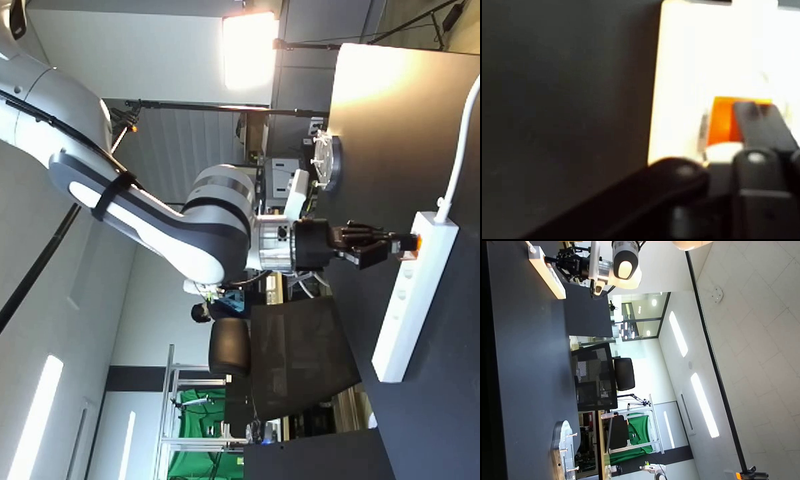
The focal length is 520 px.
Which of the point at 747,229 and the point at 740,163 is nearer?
the point at 747,229

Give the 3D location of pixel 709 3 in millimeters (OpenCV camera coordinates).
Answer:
(25, -43, 191)

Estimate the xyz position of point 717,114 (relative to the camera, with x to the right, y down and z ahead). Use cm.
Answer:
(2.6, -0.2, 17.4)

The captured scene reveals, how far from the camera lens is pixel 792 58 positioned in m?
0.185

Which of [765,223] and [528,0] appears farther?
[528,0]

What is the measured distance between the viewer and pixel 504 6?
189 millimetres

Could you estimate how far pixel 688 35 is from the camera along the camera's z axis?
0.187 m

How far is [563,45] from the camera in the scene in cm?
19.6

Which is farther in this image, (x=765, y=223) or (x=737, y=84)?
(x=737, y=84)

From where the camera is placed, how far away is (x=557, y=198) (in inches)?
8.40

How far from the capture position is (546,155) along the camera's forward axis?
0.681ft

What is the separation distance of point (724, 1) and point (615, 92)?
0.056 metres

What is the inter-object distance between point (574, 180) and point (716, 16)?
8.6 cm

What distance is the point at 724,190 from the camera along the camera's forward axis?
0.406 feet

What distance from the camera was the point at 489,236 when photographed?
214mm

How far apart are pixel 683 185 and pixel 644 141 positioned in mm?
97

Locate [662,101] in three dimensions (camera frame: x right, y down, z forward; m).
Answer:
(0.008, -0.007, 0.199)

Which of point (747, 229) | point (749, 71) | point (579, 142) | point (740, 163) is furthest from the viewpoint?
point (579, 142)

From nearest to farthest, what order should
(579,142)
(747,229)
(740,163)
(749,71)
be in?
(747,229) → (740,163) → (749,71) → (579,142)

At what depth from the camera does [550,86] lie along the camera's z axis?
0.200m

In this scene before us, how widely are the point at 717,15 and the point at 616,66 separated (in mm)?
44

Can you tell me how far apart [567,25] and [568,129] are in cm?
4.1
